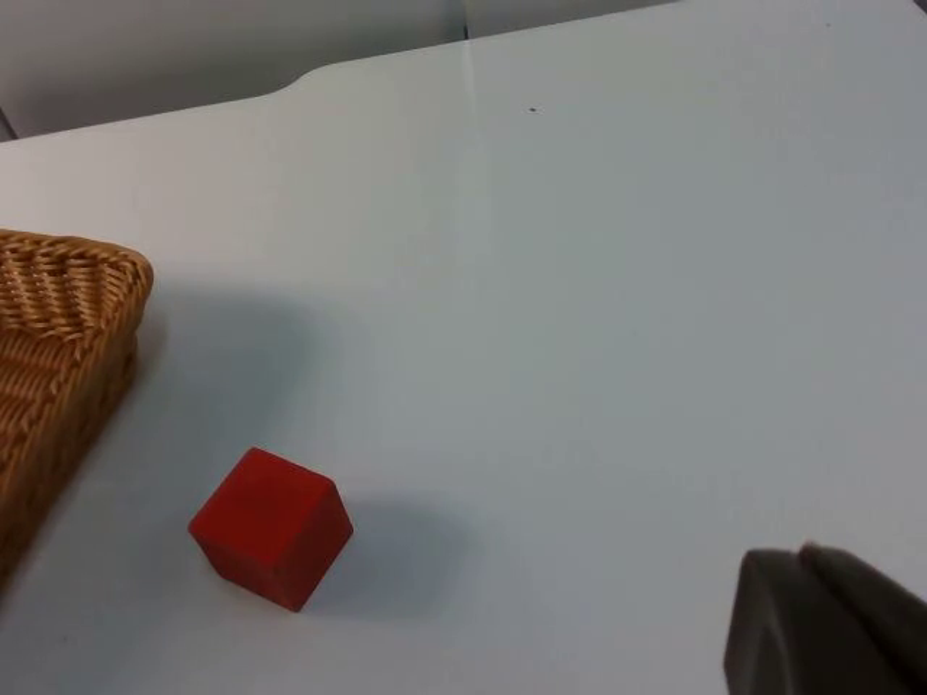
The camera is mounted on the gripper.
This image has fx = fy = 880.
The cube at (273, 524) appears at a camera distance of 39.4 cm.
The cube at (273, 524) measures 6.5 cm across.
